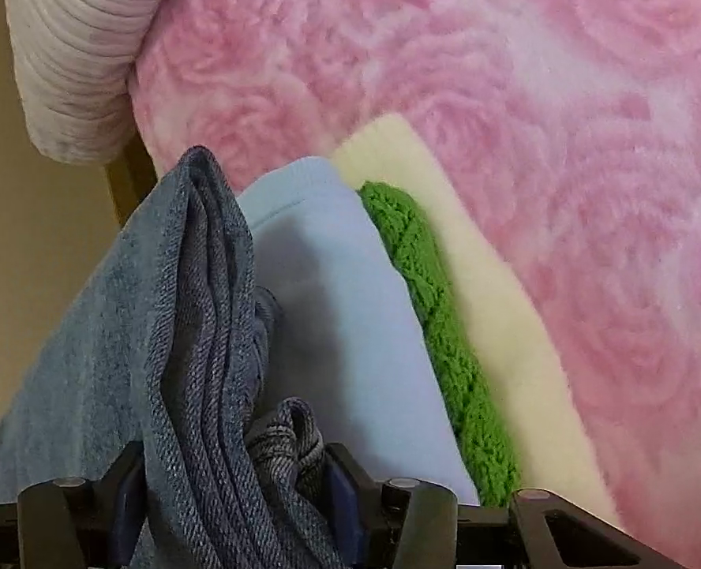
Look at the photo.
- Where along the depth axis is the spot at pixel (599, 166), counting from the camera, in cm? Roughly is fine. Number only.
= 26
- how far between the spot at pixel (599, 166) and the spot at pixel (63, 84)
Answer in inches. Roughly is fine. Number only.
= 19
